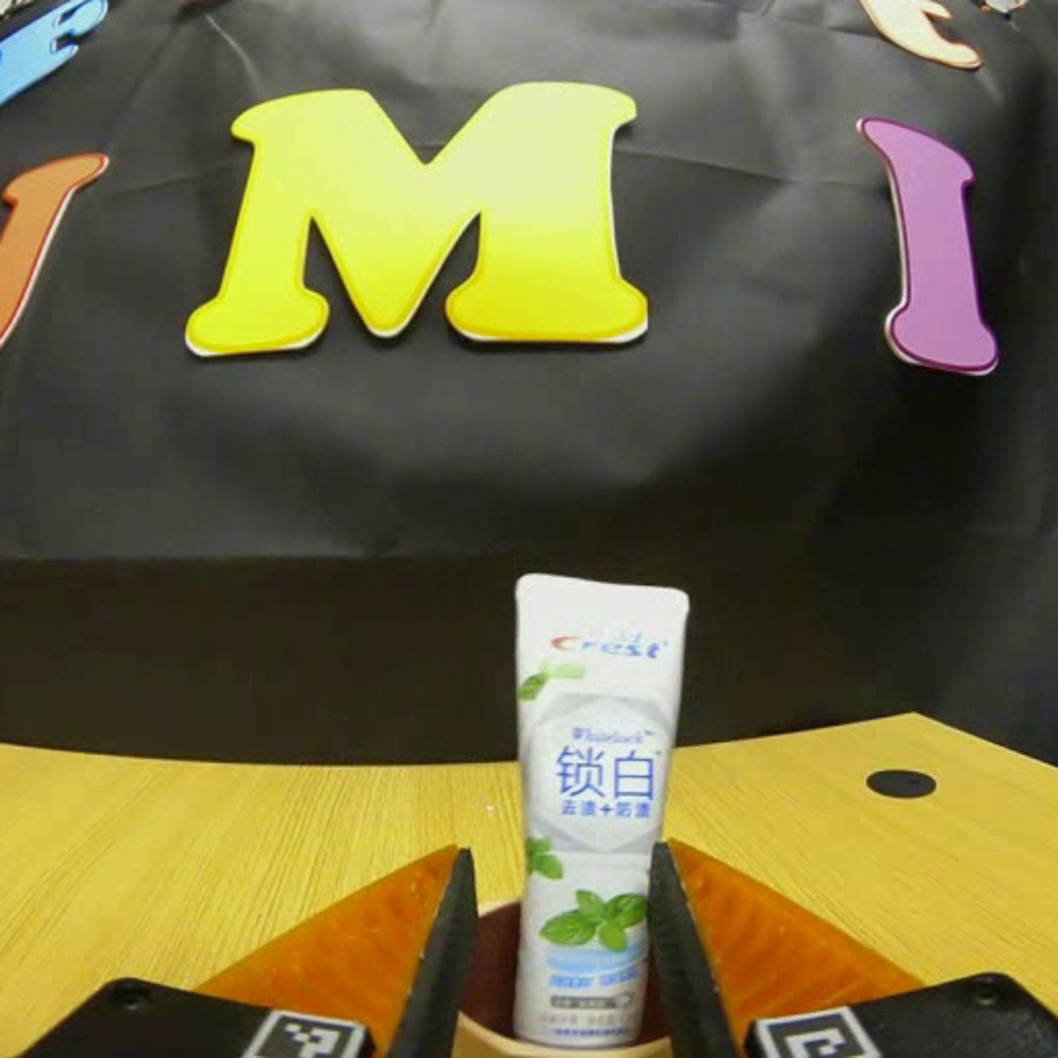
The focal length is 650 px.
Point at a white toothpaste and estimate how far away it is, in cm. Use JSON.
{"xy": [594, 799], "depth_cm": 12.5}
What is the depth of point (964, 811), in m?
0.362
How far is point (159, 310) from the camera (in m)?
0.375
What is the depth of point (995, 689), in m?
0.538
